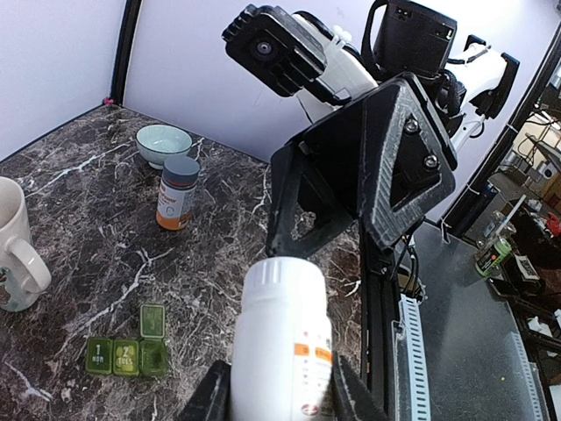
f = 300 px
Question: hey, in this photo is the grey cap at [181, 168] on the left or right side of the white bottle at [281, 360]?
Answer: Left

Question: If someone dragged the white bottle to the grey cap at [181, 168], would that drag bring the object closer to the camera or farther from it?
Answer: Farther

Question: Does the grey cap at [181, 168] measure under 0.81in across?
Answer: No

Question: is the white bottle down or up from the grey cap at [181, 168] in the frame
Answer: Down

